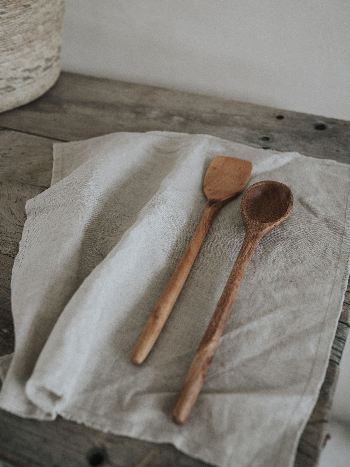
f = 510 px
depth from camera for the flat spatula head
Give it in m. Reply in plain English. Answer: 0.656m, roughly.
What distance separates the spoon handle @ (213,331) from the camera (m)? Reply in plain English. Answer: Roughly 0.498m.
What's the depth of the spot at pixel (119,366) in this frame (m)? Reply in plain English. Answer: Looks like 0.496m.
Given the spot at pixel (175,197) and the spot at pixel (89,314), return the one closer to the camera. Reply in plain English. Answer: The spot at pixel (89,314) sits closer.
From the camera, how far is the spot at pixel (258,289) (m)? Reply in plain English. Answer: Depth: 0.553m.
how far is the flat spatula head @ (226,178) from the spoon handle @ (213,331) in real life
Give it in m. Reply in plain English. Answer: Approximately 0.231m.
